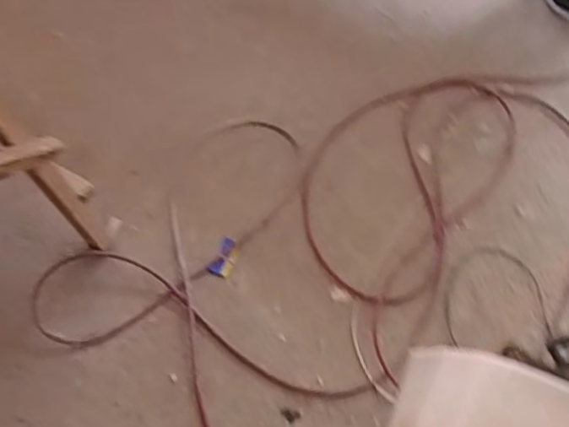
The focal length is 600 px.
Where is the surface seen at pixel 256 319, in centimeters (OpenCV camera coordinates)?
(-7.3, 27.2, 153.0)

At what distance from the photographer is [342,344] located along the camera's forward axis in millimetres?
1488

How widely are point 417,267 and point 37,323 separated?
3.245 feet

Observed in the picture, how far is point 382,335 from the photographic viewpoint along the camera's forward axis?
4.877 ft

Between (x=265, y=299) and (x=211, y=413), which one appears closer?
(x=211, y=413)

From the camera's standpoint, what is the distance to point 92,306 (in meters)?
1.502

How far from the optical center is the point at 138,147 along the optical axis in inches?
68.70

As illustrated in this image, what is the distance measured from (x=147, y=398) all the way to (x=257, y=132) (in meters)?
0.825

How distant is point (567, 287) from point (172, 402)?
1054mm

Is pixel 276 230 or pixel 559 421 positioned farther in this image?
pixel 276 230

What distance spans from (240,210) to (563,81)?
1143mm

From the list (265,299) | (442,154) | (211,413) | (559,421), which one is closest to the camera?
(559,421)

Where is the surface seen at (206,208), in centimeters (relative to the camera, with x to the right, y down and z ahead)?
(-22.0, -1.3, 167.6)

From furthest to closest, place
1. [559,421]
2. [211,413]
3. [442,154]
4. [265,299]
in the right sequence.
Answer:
[442,154]
[265,299]
[211,413]
[559,421]

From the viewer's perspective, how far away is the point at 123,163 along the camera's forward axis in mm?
1750

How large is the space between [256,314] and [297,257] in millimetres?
190

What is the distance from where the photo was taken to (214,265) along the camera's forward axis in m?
1.591

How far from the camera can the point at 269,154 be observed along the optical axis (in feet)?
5.814

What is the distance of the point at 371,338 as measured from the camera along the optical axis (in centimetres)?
148.5

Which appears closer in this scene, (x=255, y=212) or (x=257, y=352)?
(x=257, y=352)

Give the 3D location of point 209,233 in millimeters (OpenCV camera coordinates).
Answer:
(-206, 55, 1638)

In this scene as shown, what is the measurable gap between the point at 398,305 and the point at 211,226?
1.796 feet

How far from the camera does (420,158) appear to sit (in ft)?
5.772
